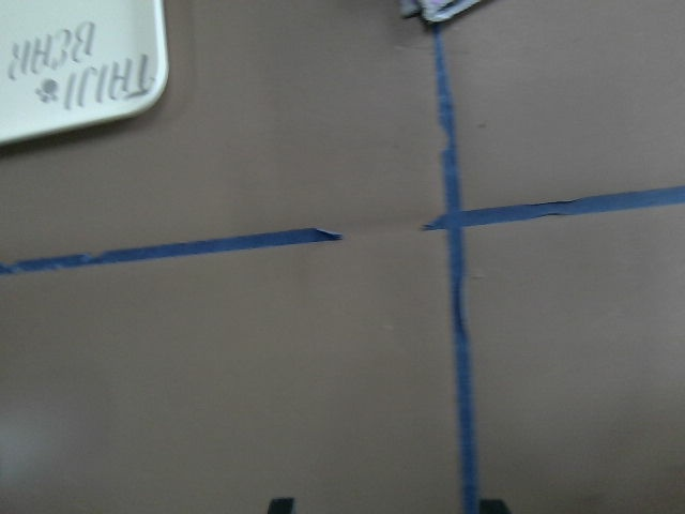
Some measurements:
[request] Say the depth of the point at [137, 58]. I need it in cm. Round it.
[reply] It's about 37 cm away.
[request] Looking at this photo, what's the depth of the point at [534, 34] in cm? Round it.
[reply] I'd estimate 31 cm.
[request] Can you tell me which is farther away, the point at [46, 129] or the point at [461, 326]?
[reply] The point at [46, 129].
[request] Depth estimate for the point at [465, 258], please. I need it in cm. Round it.
[reply] The point at [465, 258] sits about 31 cm away.
